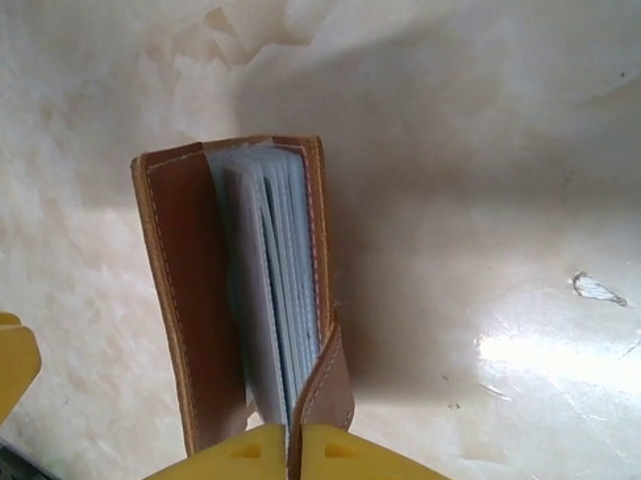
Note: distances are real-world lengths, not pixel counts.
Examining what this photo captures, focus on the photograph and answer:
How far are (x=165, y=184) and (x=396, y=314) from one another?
3.23 inches

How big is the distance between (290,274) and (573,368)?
79 millimetres

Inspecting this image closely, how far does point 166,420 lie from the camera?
0.867ft

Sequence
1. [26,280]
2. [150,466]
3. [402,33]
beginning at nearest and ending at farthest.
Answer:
[402,33], [150,466], [26,280]

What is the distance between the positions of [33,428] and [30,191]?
0.685 ft

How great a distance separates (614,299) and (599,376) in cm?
2.1

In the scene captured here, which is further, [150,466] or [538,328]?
[150,466]

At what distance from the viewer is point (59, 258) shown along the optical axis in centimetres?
28.9

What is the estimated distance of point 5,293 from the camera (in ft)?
1.152

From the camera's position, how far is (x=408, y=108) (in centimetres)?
14.6

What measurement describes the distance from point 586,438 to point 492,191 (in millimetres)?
71

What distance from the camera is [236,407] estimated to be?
0.161m

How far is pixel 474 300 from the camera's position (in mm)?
148

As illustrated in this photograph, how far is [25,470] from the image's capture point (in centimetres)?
40.7

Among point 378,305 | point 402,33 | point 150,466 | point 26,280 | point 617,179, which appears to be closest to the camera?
point 617,179

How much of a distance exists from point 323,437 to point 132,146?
0.587 feet

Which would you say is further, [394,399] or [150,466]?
[150,466]

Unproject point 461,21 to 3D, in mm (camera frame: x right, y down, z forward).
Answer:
(35, -55, 132)

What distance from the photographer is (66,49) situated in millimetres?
235

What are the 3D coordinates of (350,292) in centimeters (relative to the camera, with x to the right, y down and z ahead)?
(1.0, 1.8, 17.3)

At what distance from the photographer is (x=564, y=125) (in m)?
0.125

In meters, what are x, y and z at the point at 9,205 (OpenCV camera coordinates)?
(-0.194, -0.022, 0.313)
